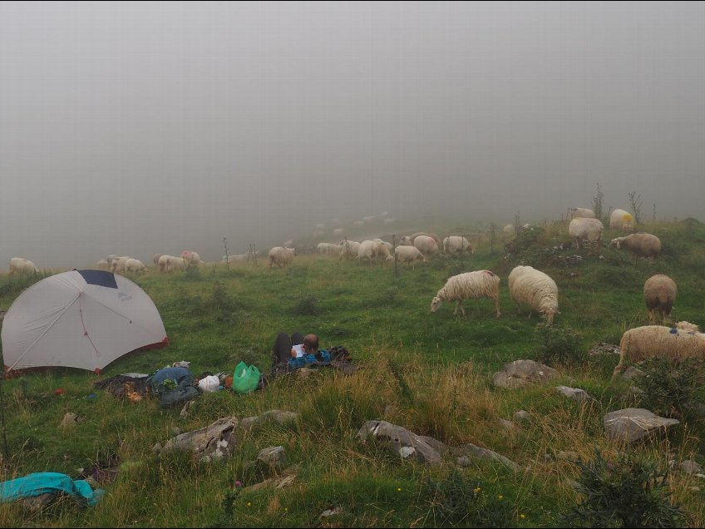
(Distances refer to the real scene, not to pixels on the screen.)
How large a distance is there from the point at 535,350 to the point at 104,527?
26.5 feet

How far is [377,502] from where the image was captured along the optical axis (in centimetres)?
380

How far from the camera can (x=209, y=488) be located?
423cm

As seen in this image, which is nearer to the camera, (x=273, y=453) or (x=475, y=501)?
(x=475, y=501)

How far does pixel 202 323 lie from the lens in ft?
42.9

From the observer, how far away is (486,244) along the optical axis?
25.8 m

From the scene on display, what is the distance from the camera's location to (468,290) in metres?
13.4

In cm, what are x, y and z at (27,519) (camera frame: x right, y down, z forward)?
(-309, 242, 406)

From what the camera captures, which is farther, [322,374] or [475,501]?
[322,374]

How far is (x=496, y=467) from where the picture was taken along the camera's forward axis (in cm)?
438

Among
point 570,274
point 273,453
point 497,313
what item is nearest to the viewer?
point 273,453

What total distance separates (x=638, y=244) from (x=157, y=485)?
1951 centimetres

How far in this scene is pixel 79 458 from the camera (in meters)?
5.97

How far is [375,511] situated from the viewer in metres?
3.73

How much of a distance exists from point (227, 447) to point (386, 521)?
7.63 ft

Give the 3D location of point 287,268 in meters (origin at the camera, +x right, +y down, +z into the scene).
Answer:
(-3.59, 0.21, 23.72)

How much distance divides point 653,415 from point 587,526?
2.89 metres

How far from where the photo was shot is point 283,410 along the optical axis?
20.1 ft

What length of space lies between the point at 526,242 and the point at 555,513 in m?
16.6

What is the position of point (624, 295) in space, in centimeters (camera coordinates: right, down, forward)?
(857, 99, 1385)

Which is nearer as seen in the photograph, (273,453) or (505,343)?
(273,453)

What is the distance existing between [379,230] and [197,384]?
45.7 metres

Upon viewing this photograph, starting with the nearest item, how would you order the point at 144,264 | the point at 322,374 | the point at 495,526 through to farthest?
1. the point at 495,526
2. the point at 322,374
3. the point at 144,264
